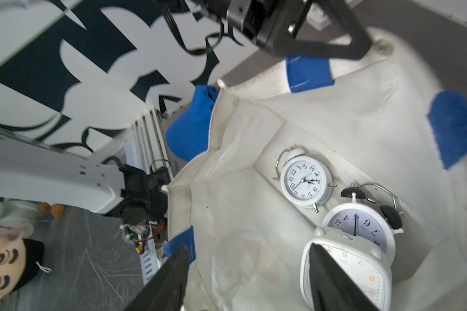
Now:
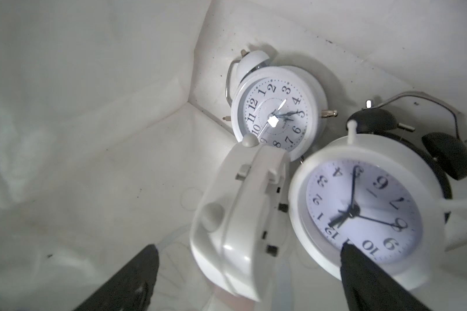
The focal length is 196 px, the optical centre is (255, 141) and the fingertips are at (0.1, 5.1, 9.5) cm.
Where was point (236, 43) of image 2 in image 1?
[288, 142]
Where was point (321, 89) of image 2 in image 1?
[329, 172]
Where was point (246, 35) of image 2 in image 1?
[293, 140]
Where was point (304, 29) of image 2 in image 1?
[322, 143]
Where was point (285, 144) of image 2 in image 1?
[307, 196]
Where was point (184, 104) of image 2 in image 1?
[250, 167]
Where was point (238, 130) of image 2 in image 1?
[283, 184]
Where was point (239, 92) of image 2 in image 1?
[287, 165]
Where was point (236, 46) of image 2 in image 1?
[287, 144]
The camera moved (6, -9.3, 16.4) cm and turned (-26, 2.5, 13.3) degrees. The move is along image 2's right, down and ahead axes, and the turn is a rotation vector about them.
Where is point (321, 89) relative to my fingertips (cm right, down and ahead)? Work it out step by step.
In image 1: (329, 172)
Lens distortion: small, but non-square pixels can throw off triangulation
Depth ≈ 17.9 cm
Right of the camera ≈ 6.1 cm
Down from the camera ≈ -4.4 cm
From the fingertips = (right, down, depth) − fingertips = (6.1, -4.4, 17.9) − (0.1, 5.1, 9.5) = (6.0, -9.5, 8.4) cm
Between the fingers? no
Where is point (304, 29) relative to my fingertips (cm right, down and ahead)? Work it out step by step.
In image 1: (322, 143)
Lens distortion: small, but non-square pixels can throw off triangulation
Depth ≈ 17.3 cm
Right of the camera ≈ 4.4 cm
Down from the camera ≈ -9.3 cm
From the fingertips = (right, down, depth) − fingertips = (4.4, -9.3, 17.3) − (0.1, 5.1, 9.5) = (4.3, -14.4, 7.8) cm
Between the fingers? no
